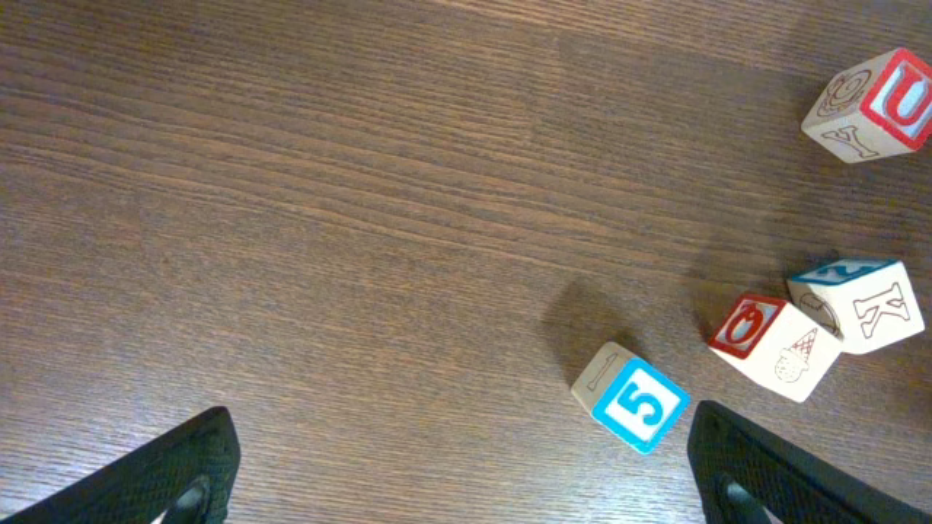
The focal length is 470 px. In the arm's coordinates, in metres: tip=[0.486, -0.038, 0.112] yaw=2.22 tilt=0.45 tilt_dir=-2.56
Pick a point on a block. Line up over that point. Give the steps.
Block: pixel (852, 293)
Where the gripper would land: (456, 335)
Gap right in the picture ≈ 0.158 m
Gap up in the picture ≈ 0.023 m
Picture right, in the arm's axes = (cos(yaw), sin(yaw)) = (cos(2.22), sin(2.22)) = (-0.605, 0.797)
Picture up, in the arm's axes = (-sin(yaw), cos(yaw)) = (-0.797, -0.605)
Move = gap right × picture right + gap up × picture up = 0.158 × (-0.605, 0.797) + 0.023 × (-0.797, -0.605) = (-0.114, 0.112) m
New position = tip + move = (0.486, -0.038) + (-0.114, 0.112) = (0.372, 0.074) m
Length of the move = √((-0.114)² + 0.112²) = 0.160 m
Lined up to begin with (within 0.02 m)? 0.160 ≥ 0.02, so no
